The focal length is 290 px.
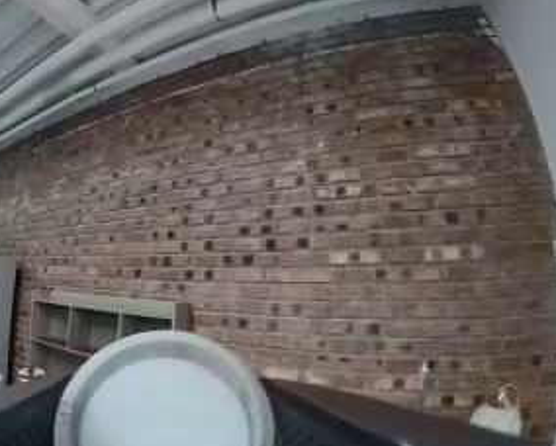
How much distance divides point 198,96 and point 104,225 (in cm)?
79.5

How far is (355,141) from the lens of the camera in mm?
1135

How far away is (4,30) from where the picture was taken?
1.07 meters

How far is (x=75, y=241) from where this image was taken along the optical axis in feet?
4.26

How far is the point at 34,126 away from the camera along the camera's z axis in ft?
5.22

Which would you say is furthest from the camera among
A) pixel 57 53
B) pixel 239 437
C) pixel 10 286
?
pixel 10 286

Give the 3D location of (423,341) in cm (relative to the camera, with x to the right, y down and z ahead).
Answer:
(48.3, 36.1, 93.8)

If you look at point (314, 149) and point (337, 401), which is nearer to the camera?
point (337, 401)

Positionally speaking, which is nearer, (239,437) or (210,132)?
(239,437)

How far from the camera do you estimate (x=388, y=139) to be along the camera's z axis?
1.11 meters

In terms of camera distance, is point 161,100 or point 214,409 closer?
point 214,409

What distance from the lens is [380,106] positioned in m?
1.15

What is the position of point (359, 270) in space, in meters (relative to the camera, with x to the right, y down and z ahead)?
(0.274, 0.156, 1.030)

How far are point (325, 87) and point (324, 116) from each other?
13.9 cm

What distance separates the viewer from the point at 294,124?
3.936ft

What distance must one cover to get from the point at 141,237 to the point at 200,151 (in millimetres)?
472

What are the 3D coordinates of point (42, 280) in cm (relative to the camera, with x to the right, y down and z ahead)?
(-131.6, 33.7, 129.4)

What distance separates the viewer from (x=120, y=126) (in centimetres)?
141.1

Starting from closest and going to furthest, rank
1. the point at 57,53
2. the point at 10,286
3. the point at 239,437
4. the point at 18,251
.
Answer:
1. the point at 239,437
2. the point at 57,53
3. the point at 10,286
4. the point at 18,251

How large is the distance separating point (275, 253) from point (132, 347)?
40.25 inches

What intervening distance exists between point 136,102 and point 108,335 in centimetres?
123.9

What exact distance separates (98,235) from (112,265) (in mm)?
188

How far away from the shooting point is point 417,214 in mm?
1035
